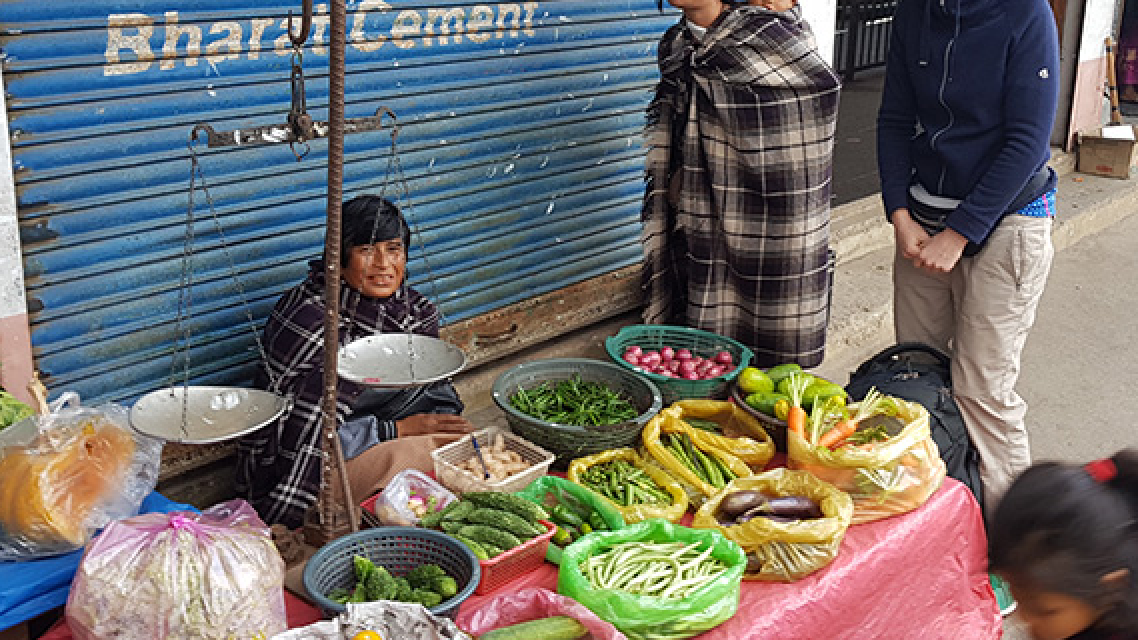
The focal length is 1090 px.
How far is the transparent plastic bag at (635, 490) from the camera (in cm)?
295.3
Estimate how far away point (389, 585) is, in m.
2.441
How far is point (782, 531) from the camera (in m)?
2.660
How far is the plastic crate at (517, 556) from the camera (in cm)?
260.0
